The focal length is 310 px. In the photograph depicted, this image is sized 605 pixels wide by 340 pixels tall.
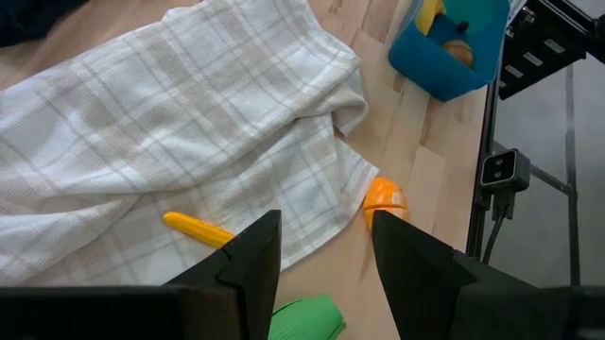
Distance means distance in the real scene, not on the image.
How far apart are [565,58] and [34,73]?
2.884ft

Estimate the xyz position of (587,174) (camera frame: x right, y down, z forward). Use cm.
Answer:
(187.6, 1.1, 200.8)

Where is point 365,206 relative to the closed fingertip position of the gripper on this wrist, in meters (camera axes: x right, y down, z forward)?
(0.054, 0.017, 0.214)

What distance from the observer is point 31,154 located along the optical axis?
8.85 inches

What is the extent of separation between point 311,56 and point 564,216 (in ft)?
7.033

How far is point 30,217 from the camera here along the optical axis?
19.6 centimetres

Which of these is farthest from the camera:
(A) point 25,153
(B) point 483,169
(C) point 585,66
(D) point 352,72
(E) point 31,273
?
(C) point 585,66

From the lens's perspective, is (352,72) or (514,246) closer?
(352,72)

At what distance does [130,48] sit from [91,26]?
0.070 metres

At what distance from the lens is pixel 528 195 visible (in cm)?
173.4

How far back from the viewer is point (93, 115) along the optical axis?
0.240m

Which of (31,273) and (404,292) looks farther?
(31,273)

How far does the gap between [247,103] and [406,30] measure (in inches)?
8.63

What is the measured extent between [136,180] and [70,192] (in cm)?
4.2

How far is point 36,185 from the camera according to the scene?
21.0 centimetres

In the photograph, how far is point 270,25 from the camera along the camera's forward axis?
0.334m

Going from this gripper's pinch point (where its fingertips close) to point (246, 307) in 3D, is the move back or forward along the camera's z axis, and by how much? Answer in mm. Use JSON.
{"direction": "back", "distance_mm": 48}

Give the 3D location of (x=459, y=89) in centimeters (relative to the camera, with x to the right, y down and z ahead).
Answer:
(20.0, -10.7, 39.1)

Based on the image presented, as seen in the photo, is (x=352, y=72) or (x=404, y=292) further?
(x=352, y=72)

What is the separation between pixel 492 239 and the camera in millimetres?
360

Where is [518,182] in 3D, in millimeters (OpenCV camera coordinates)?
(250, 12, 354)

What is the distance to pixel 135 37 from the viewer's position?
0.266 m

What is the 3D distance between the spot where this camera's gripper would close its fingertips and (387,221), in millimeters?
22

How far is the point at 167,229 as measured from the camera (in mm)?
251

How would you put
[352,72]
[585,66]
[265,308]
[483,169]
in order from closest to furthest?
[265,308] < [352,72] < [483,169] < [585,66]

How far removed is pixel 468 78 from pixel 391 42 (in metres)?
0.119

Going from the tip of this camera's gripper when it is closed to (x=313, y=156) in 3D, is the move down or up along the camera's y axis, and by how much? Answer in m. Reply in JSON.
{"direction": "up", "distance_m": 0.036}
